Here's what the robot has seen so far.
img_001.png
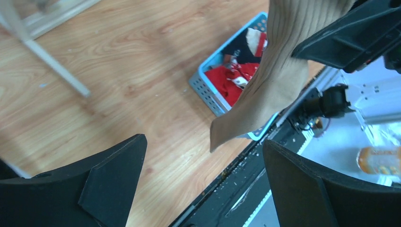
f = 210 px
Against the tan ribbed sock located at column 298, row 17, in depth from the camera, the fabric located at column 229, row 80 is farther.
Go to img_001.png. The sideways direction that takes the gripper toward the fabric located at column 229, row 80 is right.
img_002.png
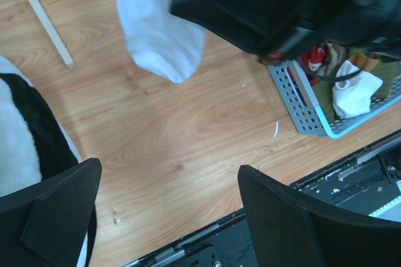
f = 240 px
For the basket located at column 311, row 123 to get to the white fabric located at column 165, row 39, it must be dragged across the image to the left.
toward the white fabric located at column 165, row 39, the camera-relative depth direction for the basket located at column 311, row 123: closer
